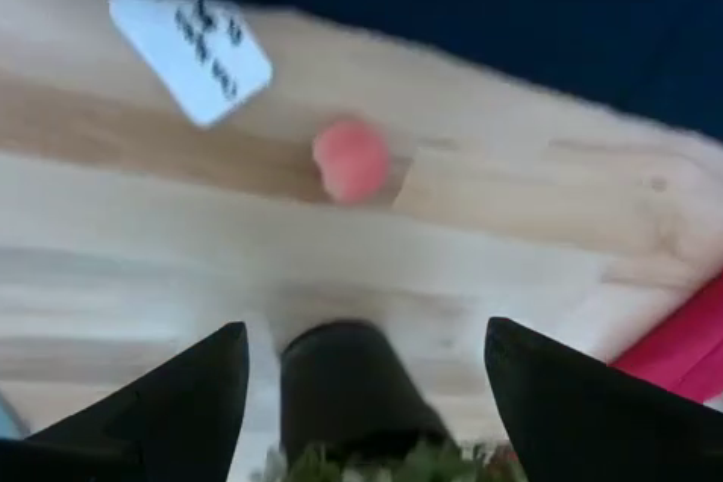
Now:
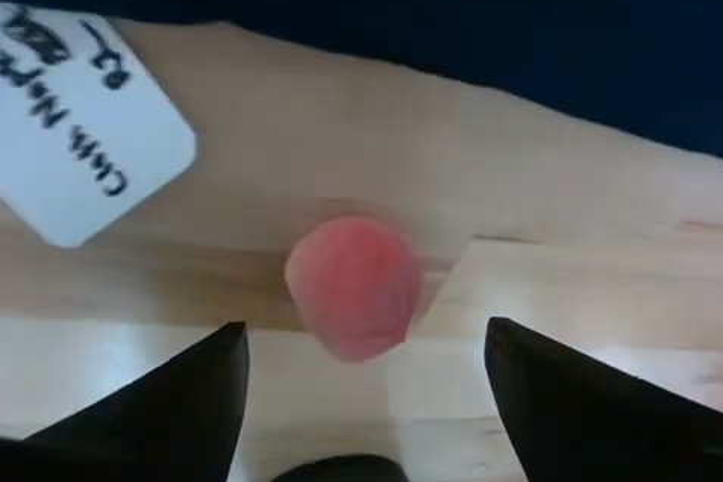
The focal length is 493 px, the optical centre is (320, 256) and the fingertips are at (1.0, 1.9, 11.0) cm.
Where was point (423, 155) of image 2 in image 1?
[390, 88]
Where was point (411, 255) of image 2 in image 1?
[384, 151]
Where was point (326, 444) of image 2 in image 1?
[334, 306]
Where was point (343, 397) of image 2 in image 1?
[345, 263]
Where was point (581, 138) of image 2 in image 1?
[481, 83]
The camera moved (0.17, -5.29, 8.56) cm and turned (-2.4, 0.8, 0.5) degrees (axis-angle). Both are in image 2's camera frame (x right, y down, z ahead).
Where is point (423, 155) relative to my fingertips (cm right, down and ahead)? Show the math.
Match in image 1: (390, 88)
Lens distortion: small
Without the rotation = (390, 88) rotated by (2.4, -0.8, -0.5) degrees = (382, 64)
Shift in y = 64 - 155 = -91 px
Pixels from centre = 64 - 256 = -192 px
Depth = (focal length × move down - pixels from centre × move ahead) / shift = (493 × (-5.29) - (-192) × 8.56) / (-91) = (-2607.97 - (-1643.52)) / (-91) = -964.45 / (-91) = 10.6 cm
Right of the camera = (x - centre x) × depth / focal length = (423 - 320) × 10.6 / 493 = 2.2 cm
Down from the camera = (y - centre y) × depth / focal length = (155 - 256) × 10.6 / 493 = -2.2 cm
From the fingertips = (right, down, depth) - fingertips = (2.2, -2.2, 10.6) - (1.0, 1.9, 11.0) = (1.2, -4.1, -0.4) cm
Would the fingertips close on that exact spot? no
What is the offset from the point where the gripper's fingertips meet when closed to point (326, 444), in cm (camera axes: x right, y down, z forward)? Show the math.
Match in image 1: (334, 306)
Lens distortion: small
Without the rotation = (334, 306) rotated by (2.4, -0.8, -0.5) degrees = (327, 285)
Shift in y = 285 - 444 = -159 px
Pixels from centre = 285 - 256 = 29 px
Depth = (focal length × move down - pixels from centre × move ahead) / shift = (493 × (-5.29) - 29 × 8.56) / (-159) = (-2607.97 - 248.24) / (-159) = -2856.21 / (-159) = 18.0 cm
Right of the camera = (x - centre x) × depth / focal length = (326 - 320) × 18.0 / 493 = 0.2 cm
Down from the camera = (y - centre y) × depth / focal length = (444 - 256) × 18.0 / 493 = 6.9 cm
From the fingertips = (right, down, depth) - fingertips = (0.2, 6.9, 18.0) - (1.0, 1.9, 11.0) = (-0.8, 5.0, 7.0) cm
Would the fingertips close on that exact spot? no
